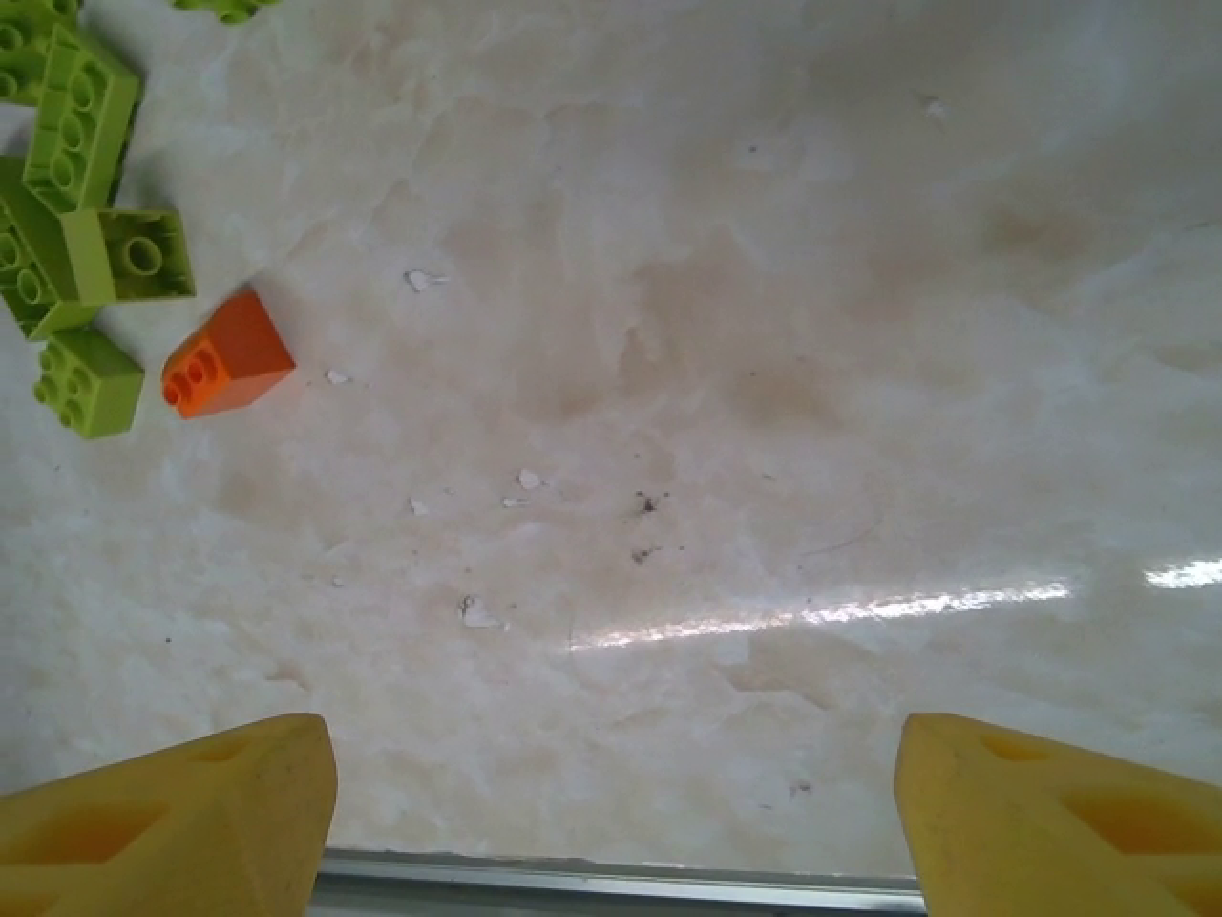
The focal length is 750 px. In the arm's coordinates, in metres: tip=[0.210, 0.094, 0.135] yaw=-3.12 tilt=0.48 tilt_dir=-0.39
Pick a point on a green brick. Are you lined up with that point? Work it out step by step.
Green brick: pixel (128, 253)
Where the gripper would land: (813, 484)
Offset right in the picture ≈ -0.236 m
Offset up in the picture ≈ 0.062 m
Picture right, in the arm's axes = (cos(yaw), sin(yaw)) = (cos(-3.12), sin(-3.12)) = (-1.000, -0.022)
Picture up, in the arm's axes = (-sin(yaw), cos(yaw)) = (0.022, -1.000)
Move = offset right * picture right + offset up * picture up = -0.236 * (-1.000, -0.022) + 0.062 * (0.022, -1.000) = (0.237, -0.057) m
Goal = tip + move = (0.210, 0.094) + (0.237, -0.057) = (0.447, 0.037) m
Distance to move = sqrt(0.237^2 + (-0.057)^2) = 0.244 m
Lined up (within 0.02 m)? 0.244 >= 0.02, so no
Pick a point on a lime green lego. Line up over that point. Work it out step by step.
Lime green lego: pixel (90, 381)
Where the gripper would land: (813, 484)
Offset right in the picture ≈ -0.275 m
Offset up in the picture ≈ 0.014 m
Picture right, in the arm's axes = (cos(yaw), sin(yaw)) = (cos(-3.12), sin(-3.12)) = (-1.000, -0.022)
Picture up, in the arm's axes = (-sin(yaw), cos(yaw)) = (0.022, -1.000)
Move = offset right * picture right + offset up * picture up = -0.275 * (-1.000, -0.022) + 0.014 * (0.022, -1.000) = (0.275, -0.008) m
Goal = tip + move = (0.210, 0.094) + (0.275, -0.008) = (0.485, 0.086) m
Distance to move = sqrt(0.275^2 + (-0.008)^2) = 0.275 m
Lined up already (within 0.02 m)? 0.275 >= 0.02, so no
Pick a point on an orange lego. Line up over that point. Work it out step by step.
Orange lego: pixel (235, 358)
Where the gripper would land: (813, 484)
Offset right in the picture ≈ -0.187 m
Offset up in the picture ≈ 0.028 m
Picture right, in the arm's axes = (cos(yaw), sin(yaw)) = (cos(-3.12), sin(-3.12)) = (-1.000, -0.022)
Picture up, in the arm's axes = (-sin(yaw), cos(yaw)) = (0.022, -1.000)
Move = offset right * picture right + offset up * picture up = -0.187 * (-1.000, -0.022) + 0.028 * (0.022, -1.000) = (0.188, -0.024) m
Goal = tip + move = (0.210, 0.094) + (0.188, -0.024) = (0.398, 0.070) m
Distance to move = sqrt(0.188^2 + (-0.024)^2) = 0.190 m
Lined up already (within 0.02 m)? 0.190 >= 0.02, so no
